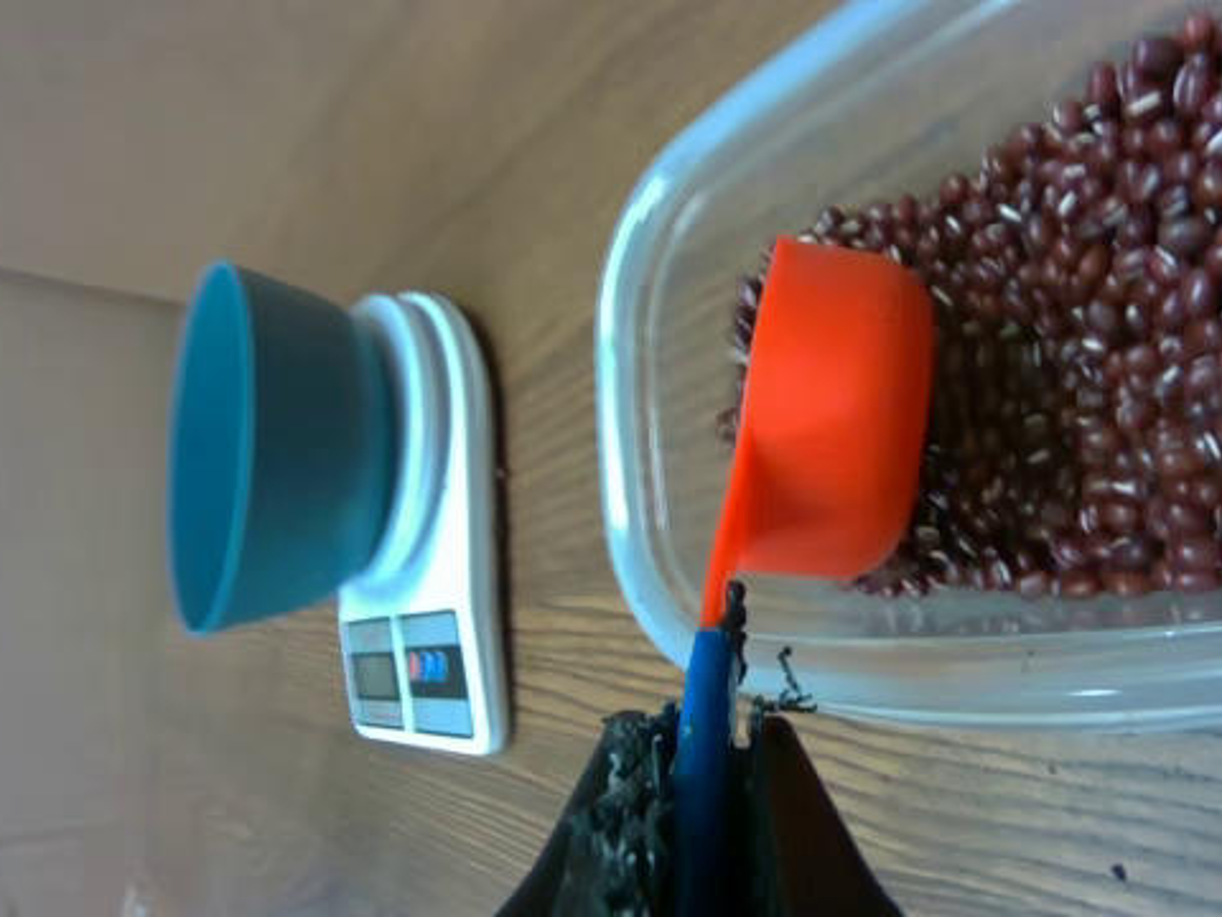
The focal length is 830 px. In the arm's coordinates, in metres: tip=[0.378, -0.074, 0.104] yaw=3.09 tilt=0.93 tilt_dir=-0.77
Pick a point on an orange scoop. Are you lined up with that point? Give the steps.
Orange scoop: at (841, 360)
Where the gripper would land if it went straight down: (934, 711)
Offset right in the image ≈ -0.012 m
Offset up in the image ≈ 0.054 m
Image right, in the arm's axes = (cos(yaw), sin(yaw)) = (cos(3.09), sin(3.09)) = (-0.999, 0.052)
Image up, in the arm's axes = (-sin(yaw), cos(yaw)) = (-0.052, -0.999)
Move = offset right × image right + offset up × image up = -0.012 × (-0.999, 0.052) + 0.054 × (-0.052, -0.999) = (0.009, -0.055) m
Target = tip + move = (0.378, -0.074) + (0.009, -0.055) = (0.387, -0.129) m
Distance to move = √(0.009² + (-0.055)²) = 0.056 m
Lined up (within 0.02 m)? 0.056 ≥ 0.02, so no
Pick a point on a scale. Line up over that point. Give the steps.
Scale: at (421, 640)
Where the gripper would land if it went straight down: (934, 711)
Offset right in the image ≈ -0.307 m
Offset up in the image ≈ -0.015 m, ignoring height (the point only appears above the landing spot because of the viewpoint)
Image right, in the arm's axes = (cos(yaw), sin(yaw)) = (cos(3.09), sin(3.09)) = (-0.999, 0.052)
Image up, in the arm's axes = (-sin(yaw), cos(yaw)) = (-0.052, -0.999)
Move = offset right × image right + offset up × image up = -0.307 × (-0.999, 0.052) + (-0.015) × (-0.052, -0.999) = (0.307, -0.001) m
Target = tip + move = (0.378, -0.074) + (0.307, -0.001) = (0.685, -0.075) m
Distance to move = √(0.307² + (-0.001)²) = 0.307 m
Lined up before the move (within 0.02 m)? 0.307 ≥ 0.02, so no
